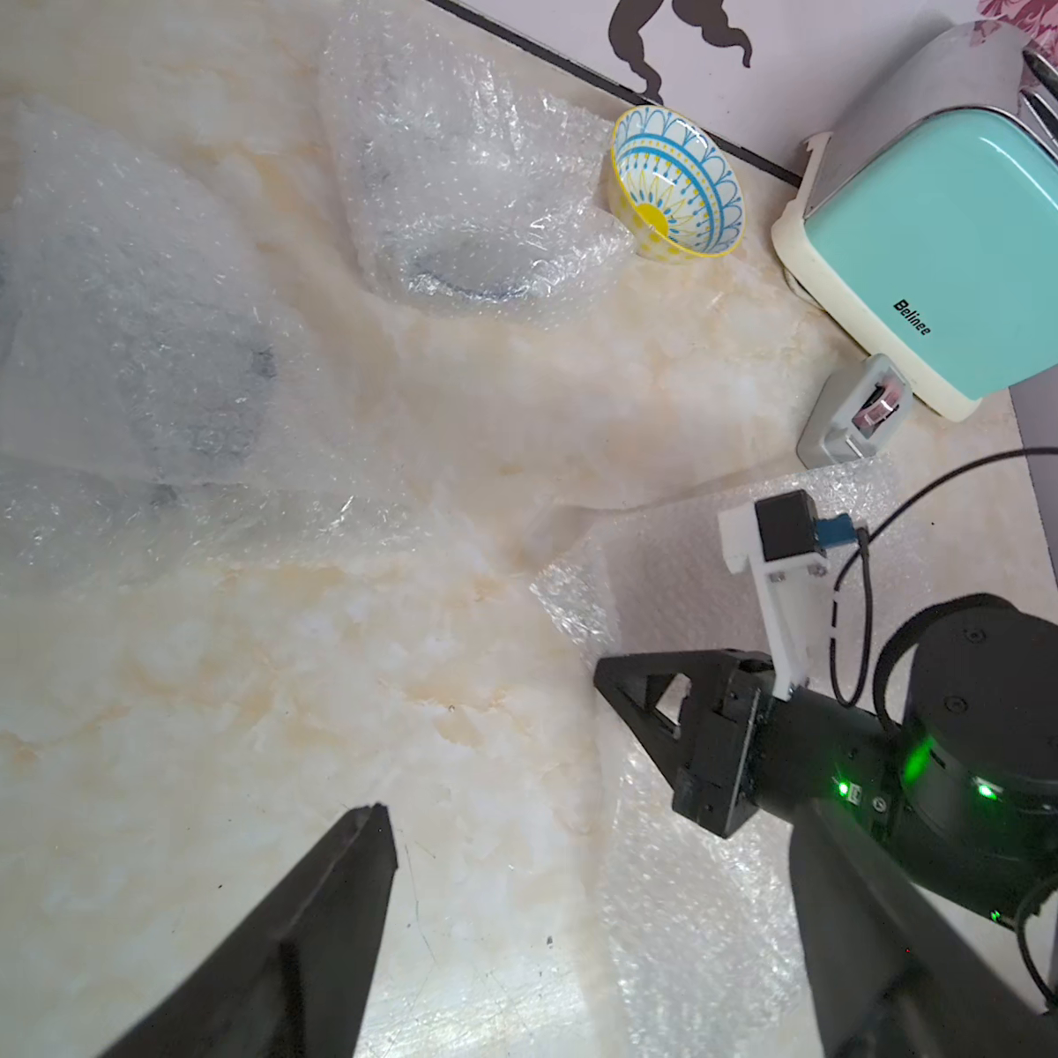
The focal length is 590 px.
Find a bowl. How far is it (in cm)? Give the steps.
Location: (677, 200)
Edge pixels: (676, 113), (676, 261)
Size in the image = 261 - 113 = 148 px
Real size ~ 11.4 cm
Distance from the camera = focal length * real size / size in the image = 590 * 11.4 / 148 = 45.4 cm
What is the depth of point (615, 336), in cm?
43.9
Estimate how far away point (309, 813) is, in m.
0.276
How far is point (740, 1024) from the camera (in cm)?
34.1
